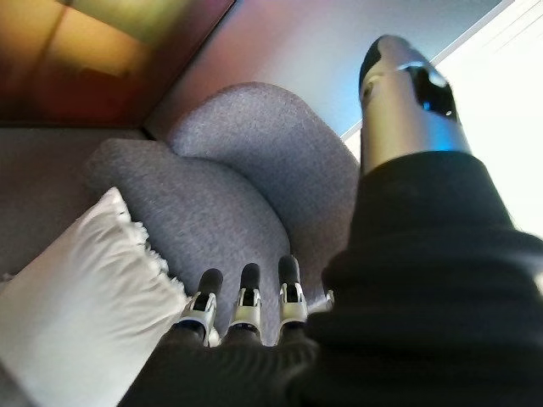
closer to camera (pixel column 160, row 138 vs pixel column 49, row 75)	pixel column 49, row 75
depth to pixel column 83, row 321	17.3 in
proximity winner pixel column 336, row 232 vs pixel column 315, row 296	pixel column 315, row 296
depth at pixel column 512, row 103	63.5 in
pixel column 512, row 103 to pixel column 333, row 17 straight line	53.0 in
camera-to-pixel column 333, row 17 distance	43.1 in
